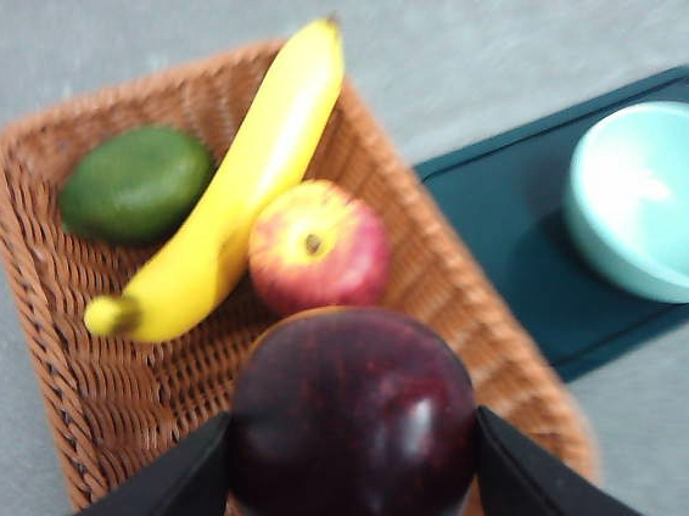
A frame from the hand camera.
Question: Pulling a string tight with the red-and-yellow apple as the anchor and the green avocado as the far end, which way does it stretch in the image, right or left?
Answer: left

Question: With x increasing rightward, is the step dx from the image centre to the dark tray @ (x=503, y=262) positive?
Answer: yes

Question: If the basket @ (x=43, y=352) were pushed to the right in the image, would it end up nearer the photo's centre?
Answer: yes

Question: If the image were rotated 180 degrees, which side of the plum would the banana be on, left or right?
Answer: right

Question: Dragging both straight at the camera, does the green avocado reach it before the plum?
Answer: no

